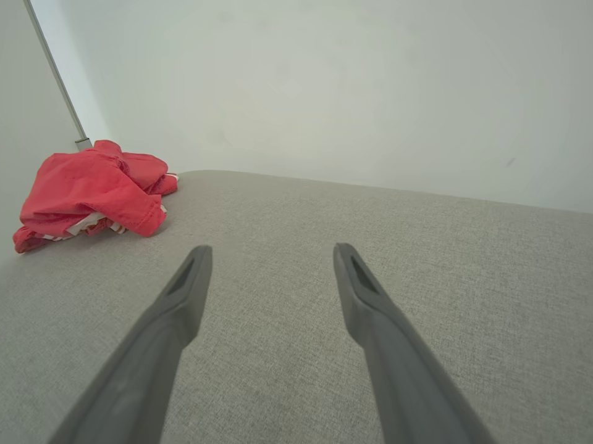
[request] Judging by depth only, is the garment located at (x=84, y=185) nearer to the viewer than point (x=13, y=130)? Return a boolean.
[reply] True
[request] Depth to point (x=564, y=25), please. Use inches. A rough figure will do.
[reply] Approximately 15 inches.
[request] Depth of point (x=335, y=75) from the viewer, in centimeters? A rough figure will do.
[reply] Looks like 57 centimeters.
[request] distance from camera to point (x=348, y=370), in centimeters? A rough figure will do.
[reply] Somewhere near 17 centimeters.
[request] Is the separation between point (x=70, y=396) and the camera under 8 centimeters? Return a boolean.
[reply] False
